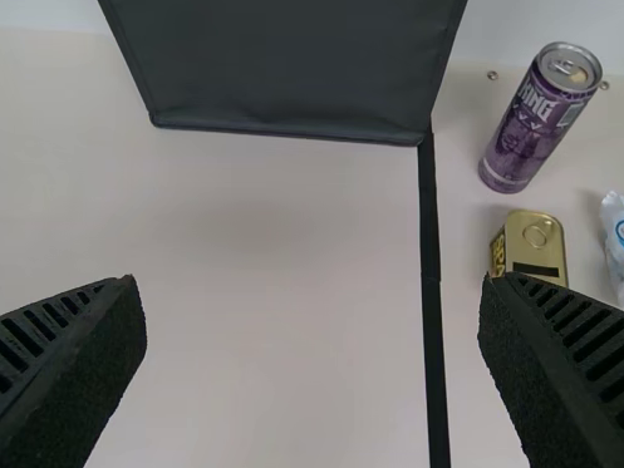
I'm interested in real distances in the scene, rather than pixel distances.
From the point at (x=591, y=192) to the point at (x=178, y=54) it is 44.3 cm.
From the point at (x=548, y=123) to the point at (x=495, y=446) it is 27.7 cm.
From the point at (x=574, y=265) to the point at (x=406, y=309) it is 18.2 cm.
